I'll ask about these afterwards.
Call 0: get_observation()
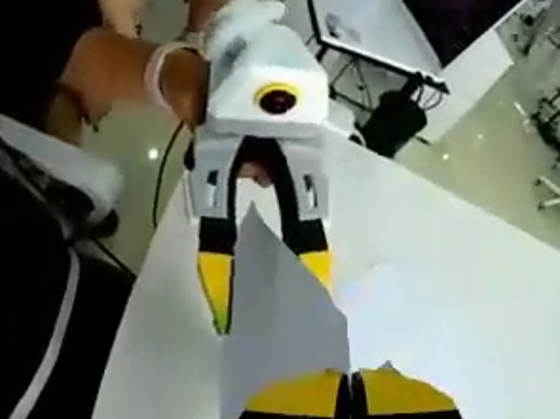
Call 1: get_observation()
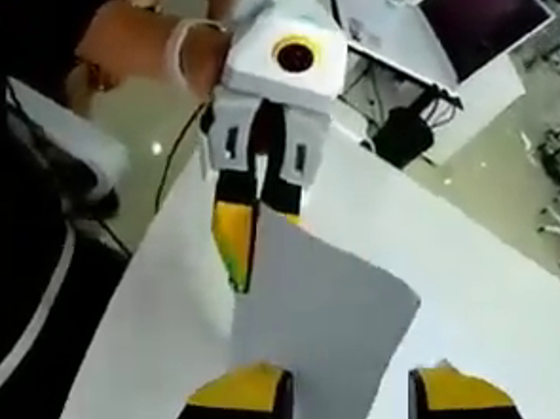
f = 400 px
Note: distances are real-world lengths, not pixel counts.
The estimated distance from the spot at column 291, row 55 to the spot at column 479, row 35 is 61.5 centimetres.
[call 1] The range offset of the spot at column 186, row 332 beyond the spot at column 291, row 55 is 15.2 centimetres.
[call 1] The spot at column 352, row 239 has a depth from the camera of 55.6 centimetres.
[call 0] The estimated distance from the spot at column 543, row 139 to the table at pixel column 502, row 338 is 404.5 centimetres.
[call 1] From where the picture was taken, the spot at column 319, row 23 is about 21.8 centimetres away.
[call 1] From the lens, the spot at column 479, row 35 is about 65.3 centimetres away.
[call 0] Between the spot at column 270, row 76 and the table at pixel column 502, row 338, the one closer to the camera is the spot at column 270, row 76.
